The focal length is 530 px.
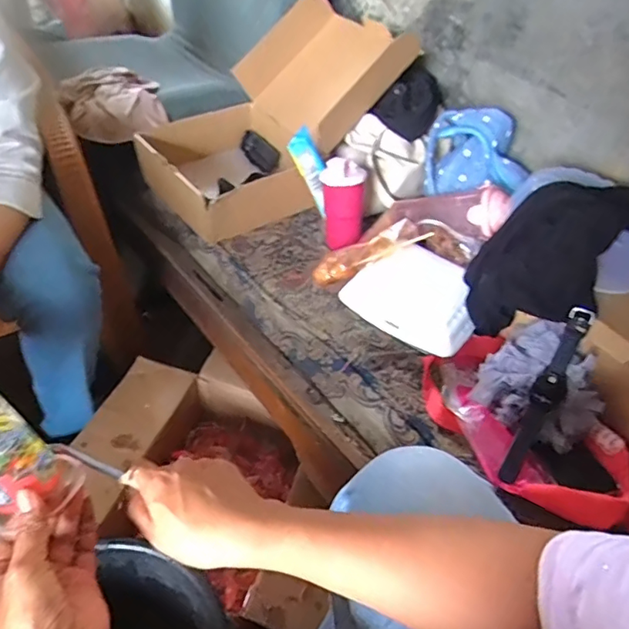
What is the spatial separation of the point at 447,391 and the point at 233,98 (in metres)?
0.716

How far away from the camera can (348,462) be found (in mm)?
693

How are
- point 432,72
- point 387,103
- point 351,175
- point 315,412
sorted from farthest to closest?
1. point 432,72
2. point 387,103
3. point 351,175
4. point 315,412

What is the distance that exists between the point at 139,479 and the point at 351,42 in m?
0.836

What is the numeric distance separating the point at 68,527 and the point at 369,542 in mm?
228

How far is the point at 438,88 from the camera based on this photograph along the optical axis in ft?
3.415

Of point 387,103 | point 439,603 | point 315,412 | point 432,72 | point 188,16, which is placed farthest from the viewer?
point 188,16

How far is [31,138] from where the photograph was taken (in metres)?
0.728

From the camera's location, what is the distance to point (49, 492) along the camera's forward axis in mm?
397

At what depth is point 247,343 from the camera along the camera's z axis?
0.805 meters

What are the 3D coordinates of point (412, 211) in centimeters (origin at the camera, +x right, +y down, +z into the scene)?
(16.5, -17.3, 89.1)

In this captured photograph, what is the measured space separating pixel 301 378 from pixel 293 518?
1.242ft

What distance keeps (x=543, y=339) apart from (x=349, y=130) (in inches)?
19.40

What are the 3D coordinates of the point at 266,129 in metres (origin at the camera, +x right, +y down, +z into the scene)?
(-0.095, -0.363, 1.040)

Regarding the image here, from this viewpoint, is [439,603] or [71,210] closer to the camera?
[439,603]

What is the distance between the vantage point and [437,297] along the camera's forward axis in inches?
29.50

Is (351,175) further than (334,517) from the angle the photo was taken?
Yes

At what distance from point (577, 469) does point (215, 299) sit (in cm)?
56.9

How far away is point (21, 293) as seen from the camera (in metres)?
0.696

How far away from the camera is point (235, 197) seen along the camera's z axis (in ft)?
2.835

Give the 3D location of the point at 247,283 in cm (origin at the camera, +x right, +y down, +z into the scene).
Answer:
(-10.7, -4.9, 83.9)

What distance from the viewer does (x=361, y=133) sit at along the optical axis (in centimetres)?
92.4

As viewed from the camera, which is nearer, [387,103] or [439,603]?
[439,603]
